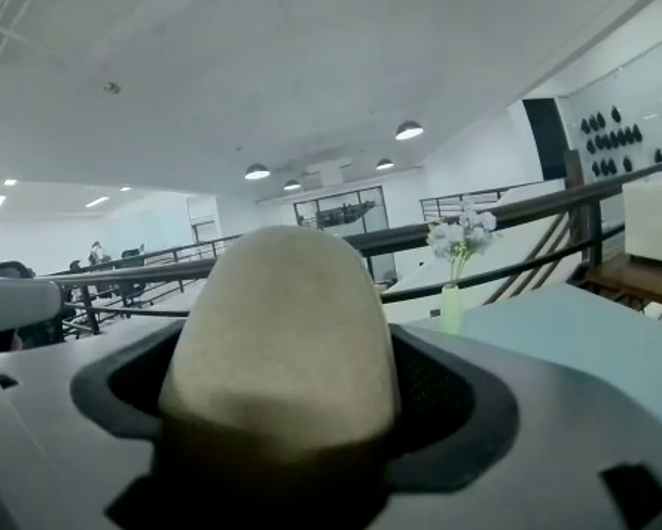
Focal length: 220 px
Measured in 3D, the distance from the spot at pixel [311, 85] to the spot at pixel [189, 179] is 3.0 meters.
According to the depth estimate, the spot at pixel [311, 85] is 2.9 meters from the camera.
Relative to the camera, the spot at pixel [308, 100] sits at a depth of 3.3 meters.
